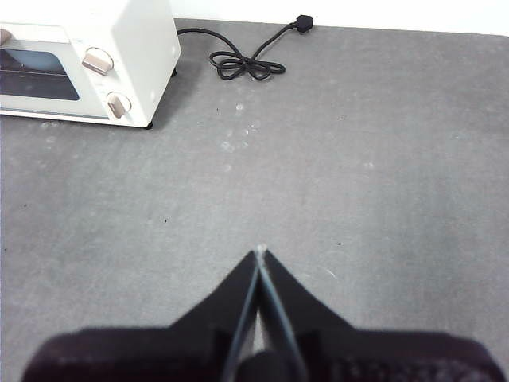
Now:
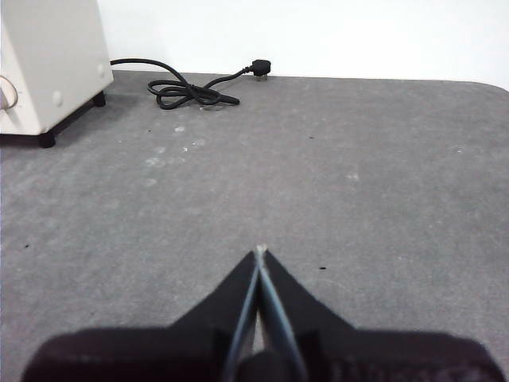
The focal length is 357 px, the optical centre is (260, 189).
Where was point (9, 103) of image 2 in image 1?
[126, 110]
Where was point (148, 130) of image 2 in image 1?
[216, 109]
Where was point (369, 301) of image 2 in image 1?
[363, 266]
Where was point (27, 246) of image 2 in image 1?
[166, 221]
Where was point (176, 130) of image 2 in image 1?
[237, 108]
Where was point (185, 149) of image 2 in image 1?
[247, 132]
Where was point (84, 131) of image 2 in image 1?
[169, 110]
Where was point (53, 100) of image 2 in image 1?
[151, 99]
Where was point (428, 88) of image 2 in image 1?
[456, 47]
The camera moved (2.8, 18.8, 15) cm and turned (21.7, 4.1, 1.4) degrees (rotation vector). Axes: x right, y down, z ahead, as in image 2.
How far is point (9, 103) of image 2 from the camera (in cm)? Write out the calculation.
Same point in image 1: (126, 110)
Lens distortion: small
Corrected for the turn = (126, 110) rotated by (-21.7, -4.1, -1.4) degrees = (97, 250)
Shift in y = 250 - 103 = 147 px
Pixels from centre = 250 - 189 = 61 px
Depth = (focal length * move down - pixels from centre * move ahead) / shift = (357 * 18.8 - 61 * 15) / 147 = (6711.6 - 915) / 147 = 5796.6 / 147 = 39.4 cm
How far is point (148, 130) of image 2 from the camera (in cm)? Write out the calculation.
Same point in image 1: (216, 109)
Lens distortion: small
Corrected for the turn = (216, 109) rotated by (-21.7, -4.1, -1.4) degrees = (190, 247)
Shift in y = 247 - 130 = 117 px
Pixels from centre = 247 - 189 = 58 px
Depth = (focal length * move down - pixels from centre * move ahead) / shift = (357 * 18.8 - 58 * 15) / 117 = (6711.6 - 870) / 117 = 5841.6 / 117 = 49.9 cm
